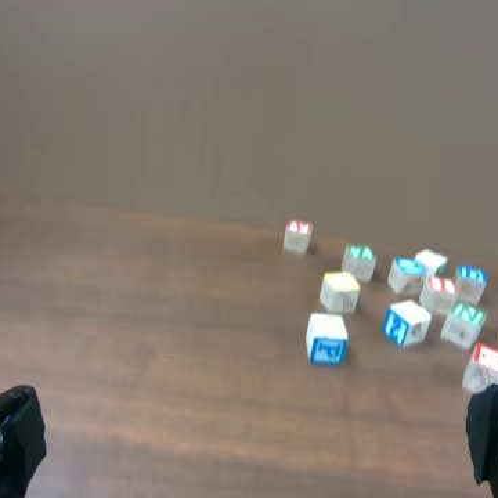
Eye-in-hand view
Q: In gripper-forward terms, how far away is the cream wooden cube near 340,288 from the tips? Report lengths in centimeters.
A: About 32.5 cm.
Q: Lateral offset, tool tip to the cream wooden cube near 340,288? Report lengths in centimeters.
A: For the cream wooden cube near 340,288: 7.7 cm to the right.
